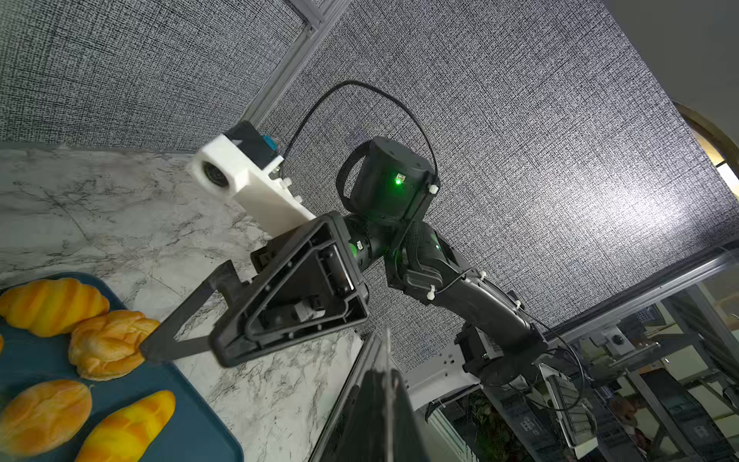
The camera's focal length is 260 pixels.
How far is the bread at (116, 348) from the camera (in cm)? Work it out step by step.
Real size ≈ 8.0 cm
Edges: (105, 314), (125, 374)
Size in pixels = √((125 - 105)² + (374 - 314)²) = 63 px
Distance = focal length × real size / size in pixels = 260 × 8.0 / 63 = 33.0 cm
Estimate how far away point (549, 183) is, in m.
0.646
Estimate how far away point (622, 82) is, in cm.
56.7
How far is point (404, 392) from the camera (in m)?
0.080
